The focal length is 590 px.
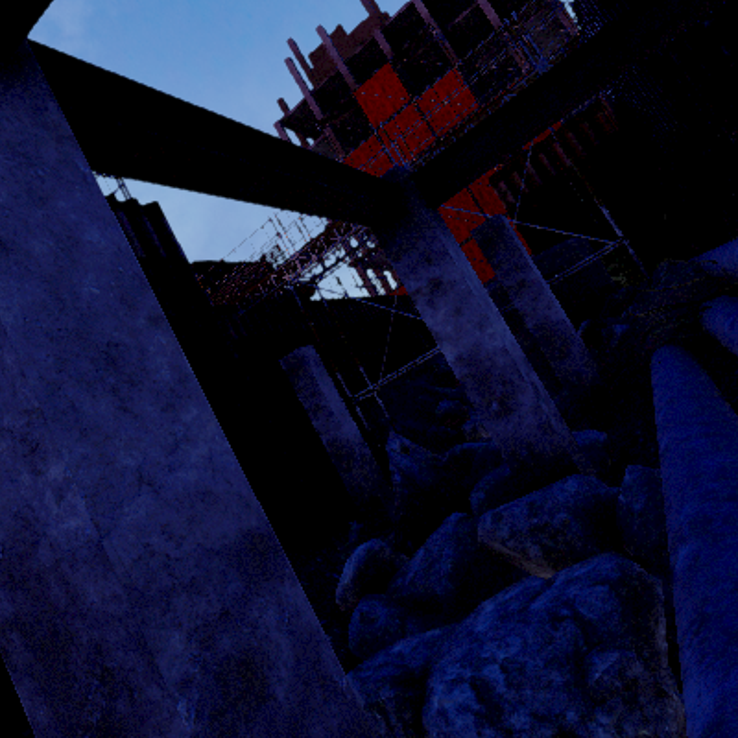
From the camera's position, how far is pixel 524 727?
9.71 feet

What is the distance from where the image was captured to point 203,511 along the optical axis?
1810 millimetres

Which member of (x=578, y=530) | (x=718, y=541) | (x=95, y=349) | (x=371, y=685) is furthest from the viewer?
(x=578, y=530)

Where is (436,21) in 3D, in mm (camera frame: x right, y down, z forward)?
(5819, -30672, 50846)

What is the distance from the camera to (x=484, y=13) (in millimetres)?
47405

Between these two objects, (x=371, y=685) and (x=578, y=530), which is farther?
(x=578, y=530)

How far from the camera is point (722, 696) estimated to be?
70.4 inches

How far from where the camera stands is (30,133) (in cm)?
198

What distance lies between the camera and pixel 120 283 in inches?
78.3

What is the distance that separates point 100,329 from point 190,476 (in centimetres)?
54

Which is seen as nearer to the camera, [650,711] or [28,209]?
[28,209]

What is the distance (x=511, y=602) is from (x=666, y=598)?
1408mm

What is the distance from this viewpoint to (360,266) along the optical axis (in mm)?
52484

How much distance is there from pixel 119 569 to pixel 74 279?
91 centimetres

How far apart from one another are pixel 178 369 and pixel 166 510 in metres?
0.52

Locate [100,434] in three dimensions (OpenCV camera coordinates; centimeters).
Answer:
(-76, 18, 164)

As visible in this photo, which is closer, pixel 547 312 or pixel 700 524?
pixel 700 524

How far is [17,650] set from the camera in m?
1.70

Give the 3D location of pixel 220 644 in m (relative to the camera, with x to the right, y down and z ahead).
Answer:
(-0.41, 0.75, 1.64)

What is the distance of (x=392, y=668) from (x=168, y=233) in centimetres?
885

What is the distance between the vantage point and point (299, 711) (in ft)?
5.74

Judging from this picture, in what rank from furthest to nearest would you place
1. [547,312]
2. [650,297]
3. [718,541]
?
[650,297]
[547,312]
[718,541]

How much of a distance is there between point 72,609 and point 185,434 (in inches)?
22.6
